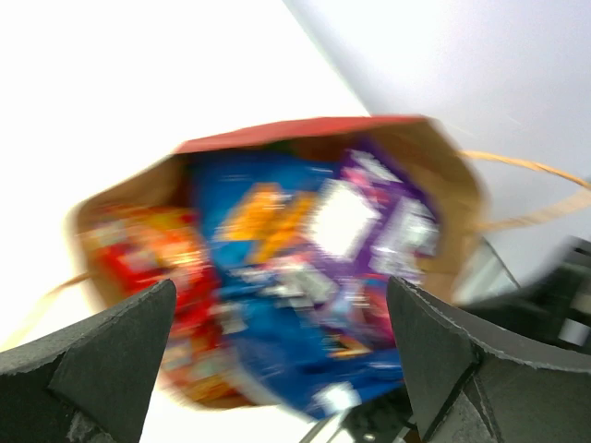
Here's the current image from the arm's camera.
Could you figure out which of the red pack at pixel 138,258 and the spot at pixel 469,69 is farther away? the spot at pixel 469,69
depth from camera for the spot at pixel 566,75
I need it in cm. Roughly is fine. around 41 cm
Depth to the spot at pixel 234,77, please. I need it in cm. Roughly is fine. around 54 cm
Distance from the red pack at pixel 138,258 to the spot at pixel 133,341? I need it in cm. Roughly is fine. around 15 cm
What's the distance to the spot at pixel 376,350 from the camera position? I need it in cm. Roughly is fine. around 27 cm
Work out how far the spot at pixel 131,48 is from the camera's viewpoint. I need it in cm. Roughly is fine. around 49 cm
